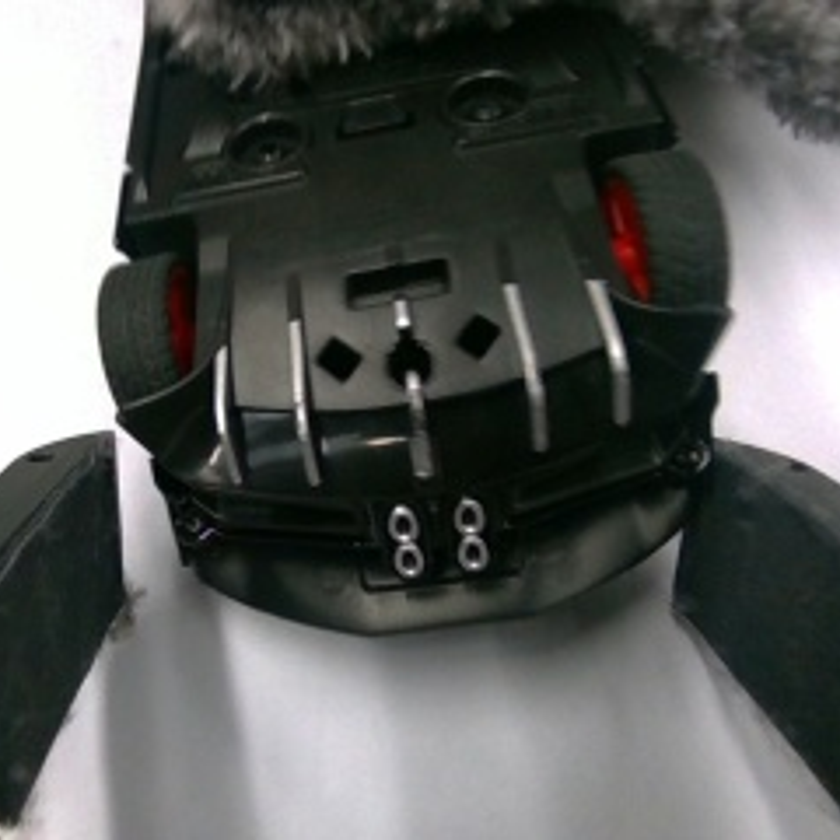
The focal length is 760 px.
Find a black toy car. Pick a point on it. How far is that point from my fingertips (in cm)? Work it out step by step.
Where the fingertips would meet: pixel (384, 464), depth ≈ 11.2 cm
Black toy car: pixel (414, 299), depth ≈ 7.4 cm
Ahead = object depth - fingertip depth = 7.4 - 11.2 = -3.8 cm
Right of the fingertips ≈ 0.0 cm
Down from the fingertips ≈ -1.8 cm
Total distance = sqrt(ahead^2 + right^2 + down^2) = sqrt((-3.8)^2 + 0.0^2 + (-1.8)^2) = 4.2 cm
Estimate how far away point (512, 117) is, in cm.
8.4
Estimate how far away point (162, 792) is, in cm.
9.9
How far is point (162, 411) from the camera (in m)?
0.07
